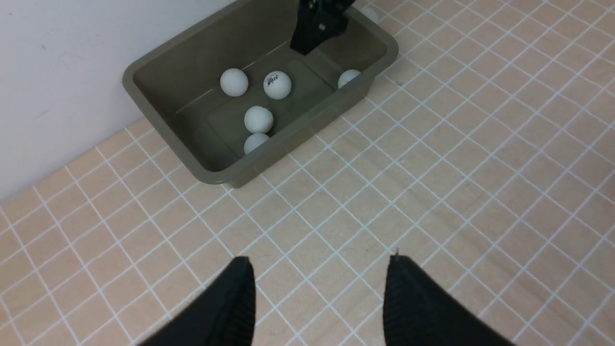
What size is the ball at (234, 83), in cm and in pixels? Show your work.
Physical span: about 4.0 cm
Edges: (234, 68), (234, 96)
Apparent span = 96 - 68 = 28 px
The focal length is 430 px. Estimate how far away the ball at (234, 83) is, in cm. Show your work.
Distance = focal length * physical span / apparent span = 430 * 4.0 / 28 = 61.4 cm
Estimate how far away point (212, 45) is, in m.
0.61
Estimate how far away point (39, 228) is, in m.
0.57
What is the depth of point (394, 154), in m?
0.58
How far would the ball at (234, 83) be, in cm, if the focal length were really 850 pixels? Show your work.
Distance = focal length * physical span / apparent span = 850 * 4.0 / 28 = 121.4 cm
